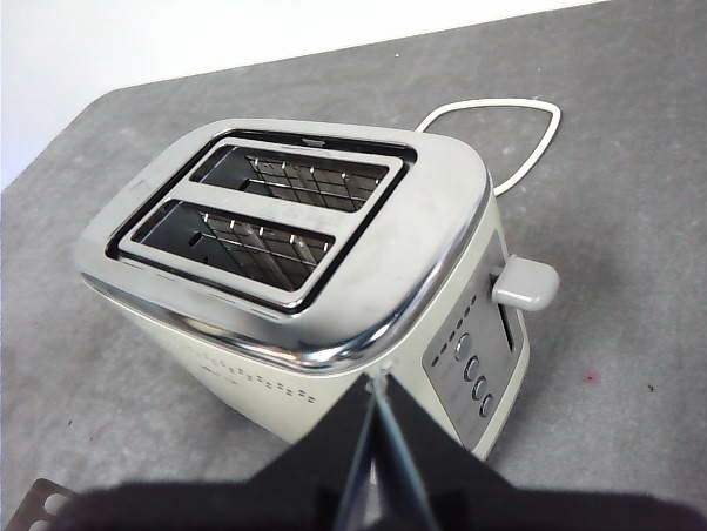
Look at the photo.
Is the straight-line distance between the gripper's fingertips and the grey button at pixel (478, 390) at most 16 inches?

yes

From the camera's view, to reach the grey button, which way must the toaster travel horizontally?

right

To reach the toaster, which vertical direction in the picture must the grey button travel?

up

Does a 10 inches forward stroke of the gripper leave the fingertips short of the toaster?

no

